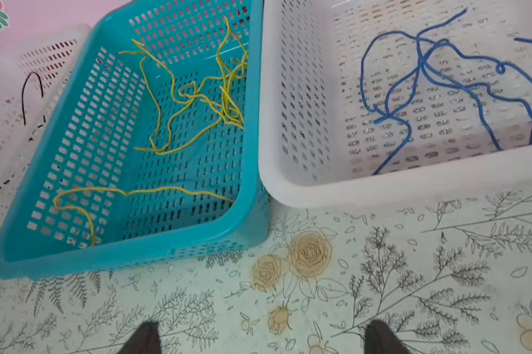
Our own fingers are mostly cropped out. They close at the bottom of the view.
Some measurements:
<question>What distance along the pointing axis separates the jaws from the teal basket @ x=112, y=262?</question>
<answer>5.4 in</answer>
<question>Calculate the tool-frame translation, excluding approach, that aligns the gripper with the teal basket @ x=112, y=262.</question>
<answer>left by 4.2 in and down by 4.4 in</answer>
